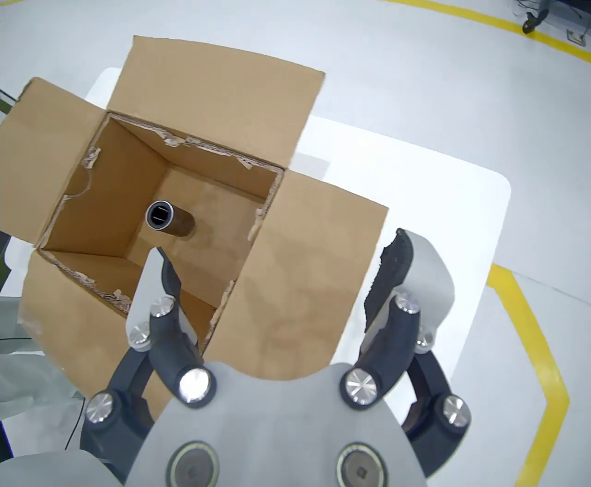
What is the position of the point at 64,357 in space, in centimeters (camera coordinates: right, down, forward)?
(-28.3, 15.9, 25.9)

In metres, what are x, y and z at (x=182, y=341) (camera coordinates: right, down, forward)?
(-0.036, 0.037, 0.074)

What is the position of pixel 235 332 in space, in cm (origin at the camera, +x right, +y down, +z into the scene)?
(-5.5, 10.5, 23.2)

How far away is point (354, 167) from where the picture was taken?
41.0 cm

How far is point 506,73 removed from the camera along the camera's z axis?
1071 millimetres

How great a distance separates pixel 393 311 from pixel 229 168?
305 millimetres

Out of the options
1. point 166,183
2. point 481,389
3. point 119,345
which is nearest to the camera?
point 119,345

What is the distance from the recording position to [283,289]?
0.231 metres

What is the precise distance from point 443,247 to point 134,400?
427 mm

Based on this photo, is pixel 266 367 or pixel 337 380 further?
pixel 266 367

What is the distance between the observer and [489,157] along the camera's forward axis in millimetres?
971

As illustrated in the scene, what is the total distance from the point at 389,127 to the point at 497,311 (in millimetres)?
948

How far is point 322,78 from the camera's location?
0.245m

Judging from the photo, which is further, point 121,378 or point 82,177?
point 82,177

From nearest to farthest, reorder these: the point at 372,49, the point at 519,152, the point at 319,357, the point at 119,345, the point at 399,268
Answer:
the point at 399,268 < the point at 319,357 < the point at 119,345 < the point at 519,152 < the point at 372,49

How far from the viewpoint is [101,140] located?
321 mm

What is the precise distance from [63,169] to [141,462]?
1.361 feet

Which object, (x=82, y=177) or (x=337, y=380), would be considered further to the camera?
(x=82, y=177)

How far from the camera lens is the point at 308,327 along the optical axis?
0.219 m

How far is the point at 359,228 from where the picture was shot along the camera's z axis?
0.228 m

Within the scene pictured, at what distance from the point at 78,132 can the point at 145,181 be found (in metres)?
0.131

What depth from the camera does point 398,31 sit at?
120.1 centimetres

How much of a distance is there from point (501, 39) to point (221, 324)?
6.767ft
